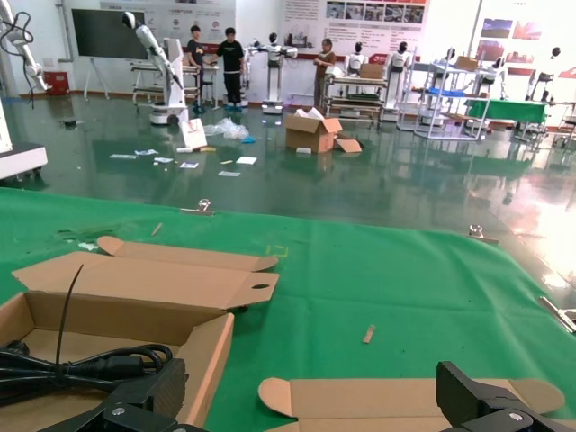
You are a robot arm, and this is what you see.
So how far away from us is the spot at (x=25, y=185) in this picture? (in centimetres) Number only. 272.2
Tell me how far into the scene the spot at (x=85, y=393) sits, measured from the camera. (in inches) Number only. 13.4
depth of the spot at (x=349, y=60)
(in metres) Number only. 5.401
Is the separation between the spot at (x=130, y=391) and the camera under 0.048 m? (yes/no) No.
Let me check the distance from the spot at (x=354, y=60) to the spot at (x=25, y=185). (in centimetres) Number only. 458.8
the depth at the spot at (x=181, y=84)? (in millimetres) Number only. 4550
